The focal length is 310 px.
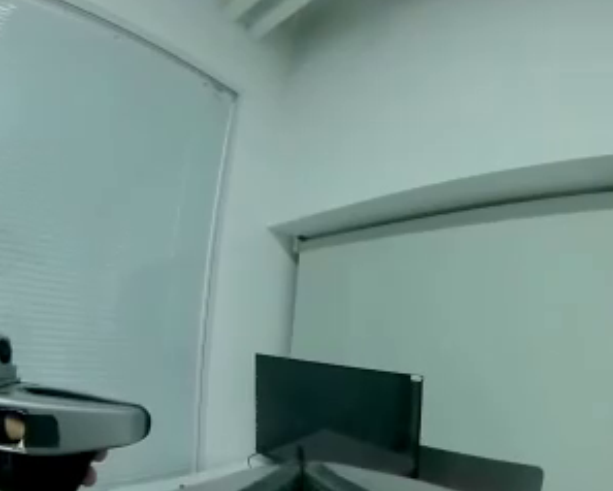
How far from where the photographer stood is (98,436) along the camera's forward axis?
13.7 cm

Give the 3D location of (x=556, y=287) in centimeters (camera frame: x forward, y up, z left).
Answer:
(78.7, -9.8, -74.6)

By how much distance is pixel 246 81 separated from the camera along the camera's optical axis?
1.532m

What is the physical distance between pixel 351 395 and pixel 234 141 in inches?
46.88

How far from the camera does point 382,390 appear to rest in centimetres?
68.3

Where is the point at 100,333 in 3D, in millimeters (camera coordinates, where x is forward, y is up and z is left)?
(876, -266, 680)

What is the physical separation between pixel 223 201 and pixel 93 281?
2.039 ft

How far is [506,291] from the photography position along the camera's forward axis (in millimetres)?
882

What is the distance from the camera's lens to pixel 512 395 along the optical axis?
0.770 m

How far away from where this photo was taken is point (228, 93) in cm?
145.9

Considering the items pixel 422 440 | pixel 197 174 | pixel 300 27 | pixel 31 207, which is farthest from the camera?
pixel 300 27

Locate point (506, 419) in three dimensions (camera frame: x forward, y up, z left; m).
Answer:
(0.755, -0.503, -0.618)

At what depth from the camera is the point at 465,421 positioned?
829mm

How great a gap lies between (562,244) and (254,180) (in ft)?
4.082

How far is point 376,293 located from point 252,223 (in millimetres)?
635

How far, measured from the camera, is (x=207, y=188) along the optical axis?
1293 mm

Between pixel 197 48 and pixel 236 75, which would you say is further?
pixel 236 75

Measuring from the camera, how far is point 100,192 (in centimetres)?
96.3

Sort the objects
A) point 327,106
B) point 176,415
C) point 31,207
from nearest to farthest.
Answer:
point 31,207
point 176,415
point 327,106

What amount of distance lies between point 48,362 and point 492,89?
167.1 centimetres

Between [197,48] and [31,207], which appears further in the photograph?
[197,48]

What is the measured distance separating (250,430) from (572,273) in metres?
1.351

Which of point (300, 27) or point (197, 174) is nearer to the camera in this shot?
point (197, 174)
